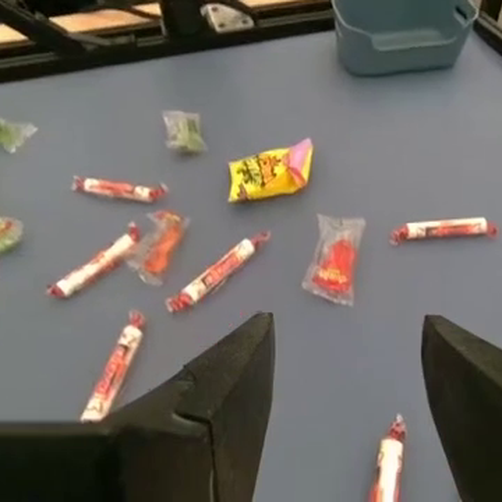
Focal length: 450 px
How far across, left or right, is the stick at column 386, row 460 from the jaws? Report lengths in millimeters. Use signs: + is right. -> 30
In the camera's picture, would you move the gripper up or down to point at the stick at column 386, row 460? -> down
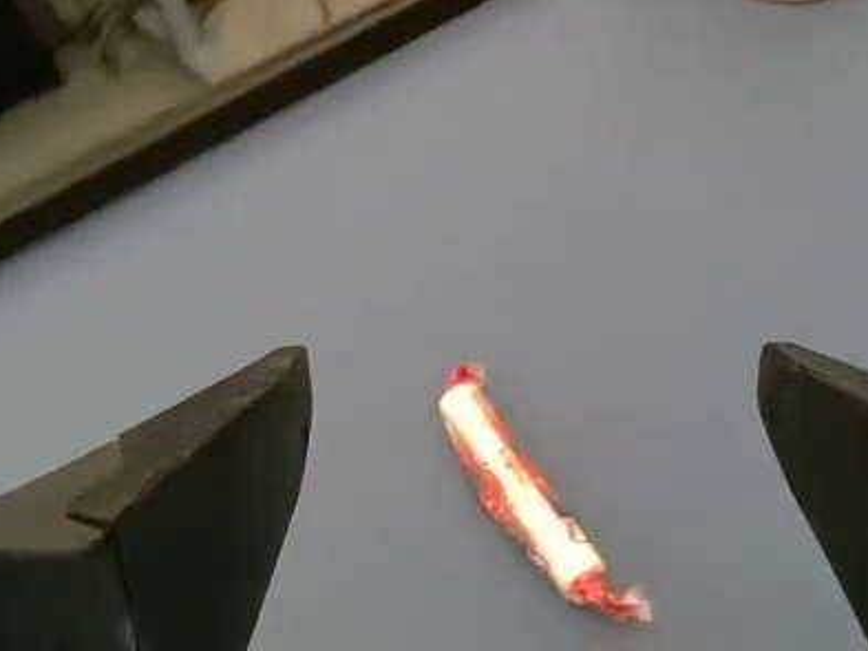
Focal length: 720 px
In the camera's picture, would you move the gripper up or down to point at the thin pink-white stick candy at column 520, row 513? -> down
